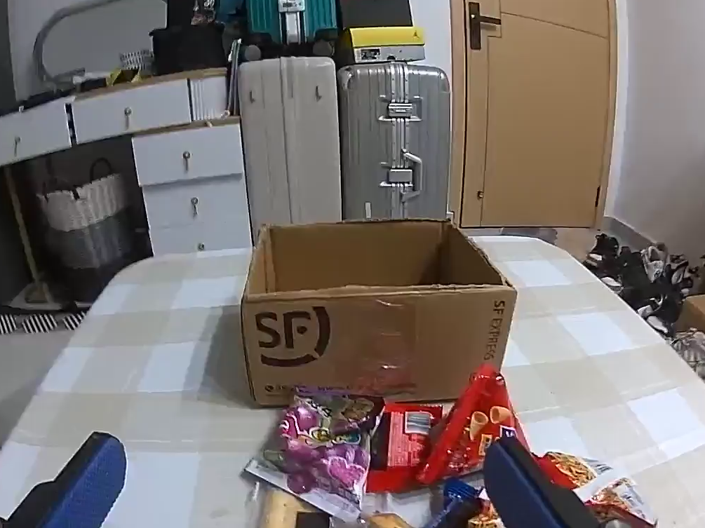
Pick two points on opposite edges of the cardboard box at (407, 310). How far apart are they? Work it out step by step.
True size ≈ 20.4 cm
Edges: (241, 315), (514, 307)
Size in pixels = √((514 - 241)² + (315 - 307)²) = 273 px
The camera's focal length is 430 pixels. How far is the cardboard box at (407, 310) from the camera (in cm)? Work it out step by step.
Distance from the camera = focal length · true size / size in pixels = 430 · 20.4 / 273 = 32.1 cm
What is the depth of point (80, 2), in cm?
136.9
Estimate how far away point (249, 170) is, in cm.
135.6
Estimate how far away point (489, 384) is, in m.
0.26
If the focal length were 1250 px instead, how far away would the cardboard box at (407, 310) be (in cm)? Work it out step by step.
Distance from the camera = focal length · true size / size in pixels = 1250 · 20.4 / 273 = 93.4 cm
